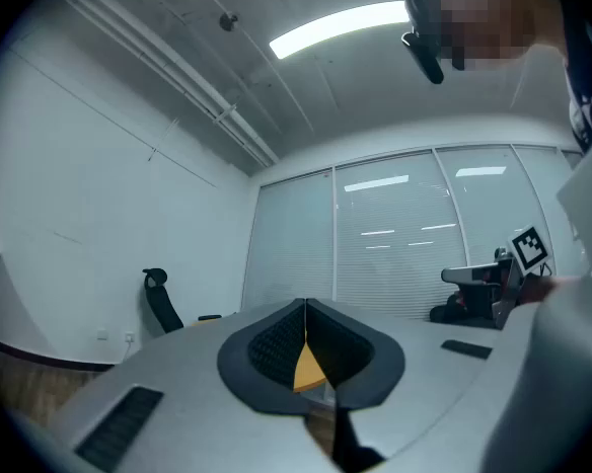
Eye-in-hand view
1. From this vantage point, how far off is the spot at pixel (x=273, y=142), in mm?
2431 millimetres.
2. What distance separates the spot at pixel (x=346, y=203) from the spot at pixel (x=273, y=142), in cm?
188.9 centimetres.
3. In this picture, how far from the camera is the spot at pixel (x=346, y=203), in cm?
146.5 centimetres.
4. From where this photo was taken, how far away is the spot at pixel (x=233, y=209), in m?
2.084 metres.
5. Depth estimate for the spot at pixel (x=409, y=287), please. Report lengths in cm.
99.7 centimetres.
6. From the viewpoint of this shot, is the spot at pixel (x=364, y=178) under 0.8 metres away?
No.
